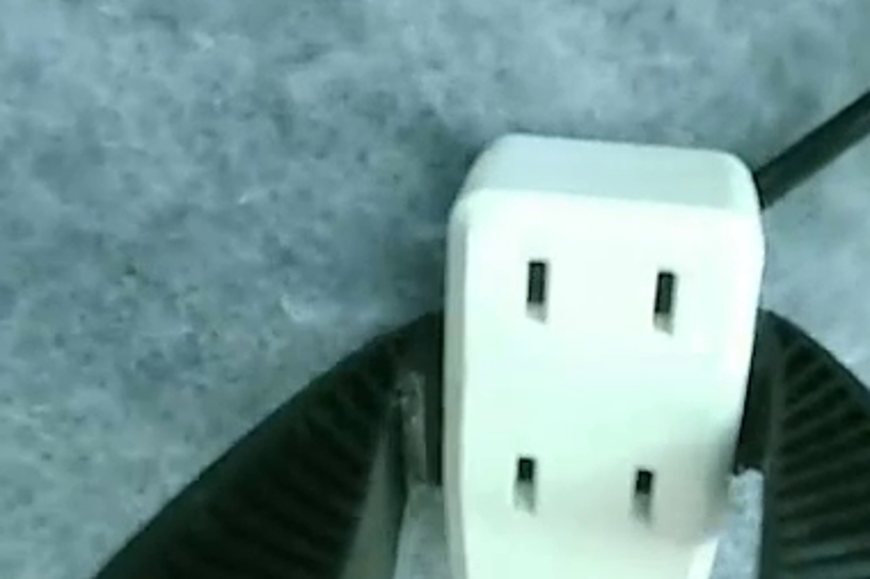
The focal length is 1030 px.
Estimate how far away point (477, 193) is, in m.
0.098
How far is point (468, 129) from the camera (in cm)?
11.3
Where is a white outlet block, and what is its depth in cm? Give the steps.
Position in the image: (600, 371)
Edges: (445, 375), (744, 399)
Size in pixels = √((744 - 445)² + (399 - 375)²) = 300 px
Actual size ≈ 3.0 cm
Depth = focal length · actual size / size in pixels = 1030 · 3.0 / 300 = 10.3 cm
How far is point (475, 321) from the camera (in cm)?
10.1
